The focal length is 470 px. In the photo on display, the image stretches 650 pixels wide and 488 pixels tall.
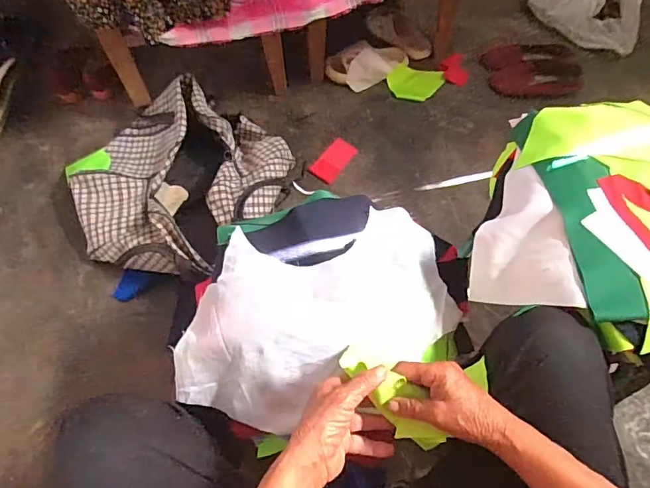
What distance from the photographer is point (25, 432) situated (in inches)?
35.32

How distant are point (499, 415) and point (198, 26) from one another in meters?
0.923

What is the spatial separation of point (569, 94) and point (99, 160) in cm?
122.1

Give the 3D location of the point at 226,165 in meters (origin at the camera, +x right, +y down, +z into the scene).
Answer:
(-0.225, -0.179, 1.077)

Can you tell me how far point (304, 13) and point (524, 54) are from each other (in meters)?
0.668

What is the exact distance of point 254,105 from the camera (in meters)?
1.186

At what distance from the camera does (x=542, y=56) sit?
4.138 feet

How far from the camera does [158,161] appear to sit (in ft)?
3.577

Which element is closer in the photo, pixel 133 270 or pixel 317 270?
pixel 317 270

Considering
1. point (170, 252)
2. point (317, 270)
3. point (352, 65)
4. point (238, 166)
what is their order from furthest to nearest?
point (352, 65), point (238, 166), point (170, 252), point (317, 270)

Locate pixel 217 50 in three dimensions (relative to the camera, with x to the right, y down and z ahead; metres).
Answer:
(-0.250, -0.453, 1.102)

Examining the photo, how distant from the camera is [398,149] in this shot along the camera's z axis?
121.3 centimetres

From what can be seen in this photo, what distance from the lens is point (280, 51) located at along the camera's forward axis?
1.167 meters

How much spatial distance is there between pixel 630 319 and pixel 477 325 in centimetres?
21.0

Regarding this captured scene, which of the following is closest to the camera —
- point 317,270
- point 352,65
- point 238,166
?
point 317,270

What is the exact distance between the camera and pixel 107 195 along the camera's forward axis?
41.26 inches

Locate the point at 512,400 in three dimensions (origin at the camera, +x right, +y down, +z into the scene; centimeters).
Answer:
(20.4, 17.1, 51.5)

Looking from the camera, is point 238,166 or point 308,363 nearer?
point 308,363

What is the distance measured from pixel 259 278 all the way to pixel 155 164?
0.585 m

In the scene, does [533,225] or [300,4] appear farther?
[300,4]

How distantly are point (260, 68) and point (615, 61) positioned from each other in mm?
1006

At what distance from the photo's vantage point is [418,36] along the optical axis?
1.333 m

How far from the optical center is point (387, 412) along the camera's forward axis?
49.9 centimetres
